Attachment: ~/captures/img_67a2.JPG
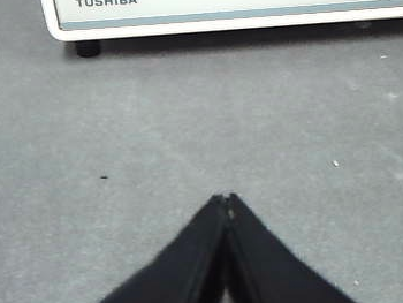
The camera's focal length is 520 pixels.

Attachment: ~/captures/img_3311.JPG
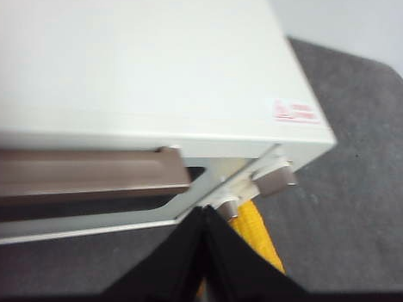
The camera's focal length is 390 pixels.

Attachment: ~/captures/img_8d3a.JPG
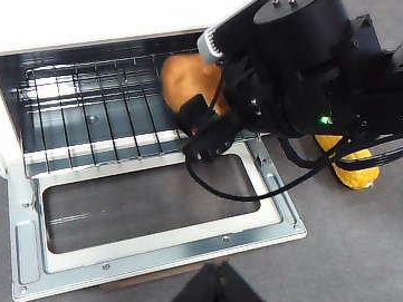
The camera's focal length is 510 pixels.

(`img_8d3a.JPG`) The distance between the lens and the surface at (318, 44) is 34.8 centimetres.
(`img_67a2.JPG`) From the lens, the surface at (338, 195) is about 28.1 centimetres away.
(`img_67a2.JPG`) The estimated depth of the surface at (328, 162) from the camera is 30.0 centimetres.
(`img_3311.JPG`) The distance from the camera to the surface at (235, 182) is 33.0 centimetres.
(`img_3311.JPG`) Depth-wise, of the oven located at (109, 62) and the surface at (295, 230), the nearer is the oven located at (109, 62).
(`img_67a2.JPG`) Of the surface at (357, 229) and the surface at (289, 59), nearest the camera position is the surface at (357, 229).
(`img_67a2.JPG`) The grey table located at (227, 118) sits 33.6 centimetres from the camera.
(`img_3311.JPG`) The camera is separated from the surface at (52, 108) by 19.2 centimetres.
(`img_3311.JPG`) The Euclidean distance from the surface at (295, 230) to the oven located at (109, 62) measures 39.3 centimetres.
